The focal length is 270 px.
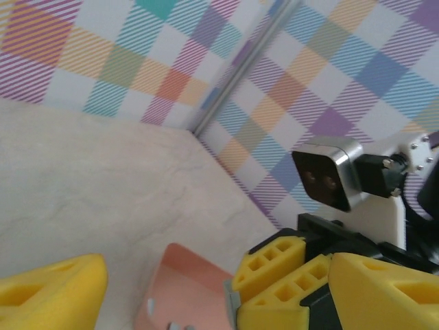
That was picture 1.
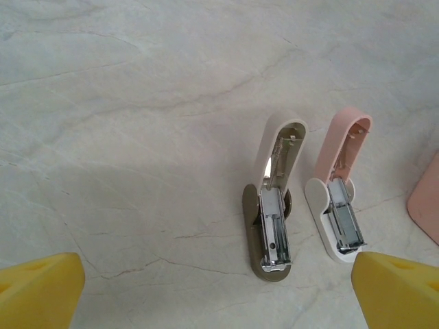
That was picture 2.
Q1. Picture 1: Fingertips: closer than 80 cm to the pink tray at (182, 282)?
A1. yes

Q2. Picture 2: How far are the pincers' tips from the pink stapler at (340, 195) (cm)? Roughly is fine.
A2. 15

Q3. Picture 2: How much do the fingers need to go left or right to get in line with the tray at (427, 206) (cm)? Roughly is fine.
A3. right: 17

